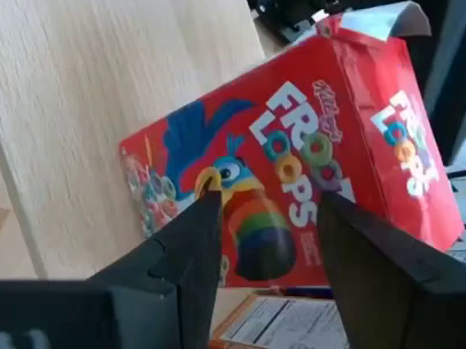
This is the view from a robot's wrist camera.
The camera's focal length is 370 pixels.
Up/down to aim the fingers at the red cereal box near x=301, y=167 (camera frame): up
